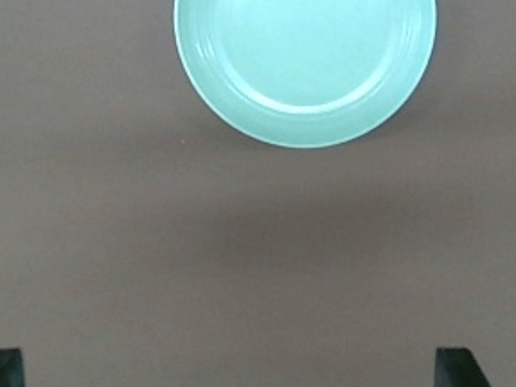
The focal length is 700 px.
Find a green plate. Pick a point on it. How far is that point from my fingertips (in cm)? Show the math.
Where the fingertips would meet: pixel (231, 363), depth ≈ 16.4 cm
Green plate: pixel (302, 2), depth ≈ 54.4 cm
Forward = object depth − fingertip depth = 54.4 − 16.4 = 38.0 cm
Right of the fingertips ≈ 3.2 cm
Down from the fingertips ≈ -13.8 cm
Total distance = √(forward² + right² + down²) = √(38.0² + 3.2² + (-13.8)²) = 40.6 cm
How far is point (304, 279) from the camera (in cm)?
58.9
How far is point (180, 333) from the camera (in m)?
0.60
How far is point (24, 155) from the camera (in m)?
0.58
